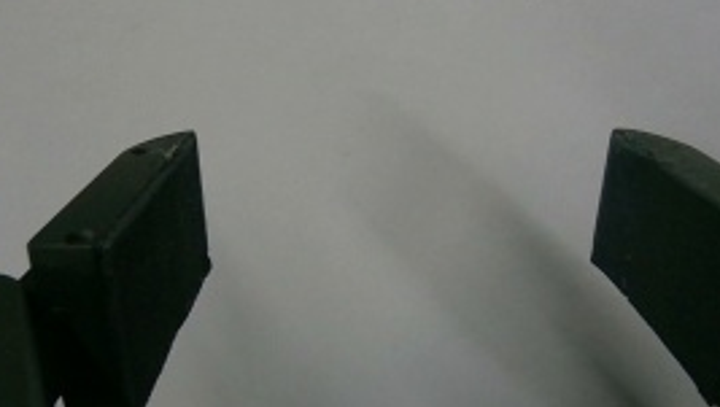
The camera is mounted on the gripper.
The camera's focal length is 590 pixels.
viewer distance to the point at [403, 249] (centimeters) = 14
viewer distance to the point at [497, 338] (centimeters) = 13
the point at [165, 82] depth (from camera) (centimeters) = 18
